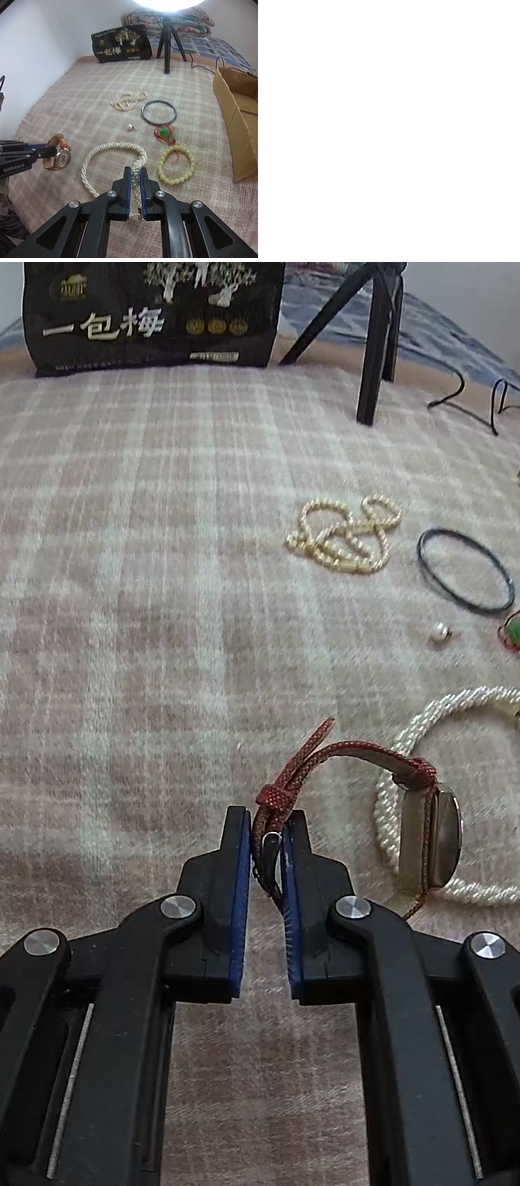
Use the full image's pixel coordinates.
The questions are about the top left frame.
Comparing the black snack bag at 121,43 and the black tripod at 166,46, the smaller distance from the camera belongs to the black tripod.
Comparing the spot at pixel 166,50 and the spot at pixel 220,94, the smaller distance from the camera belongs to the spot at pixel 220,94.
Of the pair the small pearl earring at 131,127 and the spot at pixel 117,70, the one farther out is the spot at pixel 117,70.
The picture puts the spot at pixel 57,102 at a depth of 13.7 inches.
